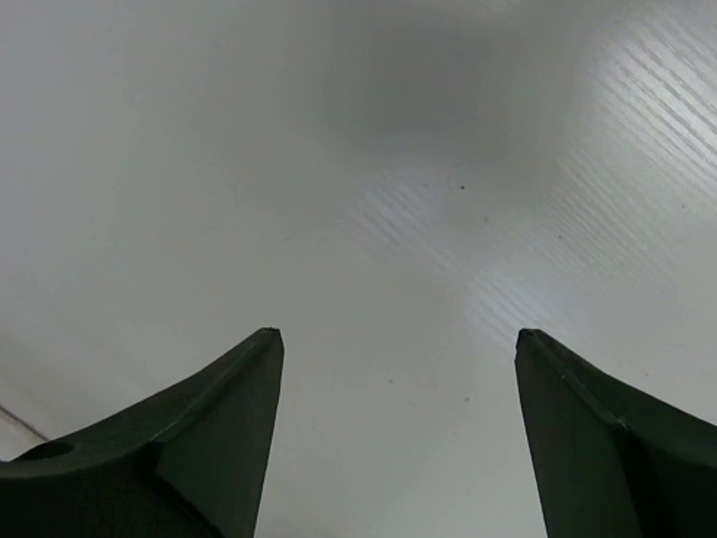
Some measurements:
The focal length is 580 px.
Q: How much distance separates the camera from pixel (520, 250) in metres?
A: 0.252 m.
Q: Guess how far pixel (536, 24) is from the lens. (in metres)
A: 0.207 m.
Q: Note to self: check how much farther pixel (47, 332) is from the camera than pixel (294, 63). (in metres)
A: 0.128 m.
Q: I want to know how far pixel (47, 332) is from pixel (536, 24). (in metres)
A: 0.332 m.
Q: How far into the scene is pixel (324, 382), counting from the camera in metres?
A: 0.323 m.
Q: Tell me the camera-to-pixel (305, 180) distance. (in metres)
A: 0.267 m.
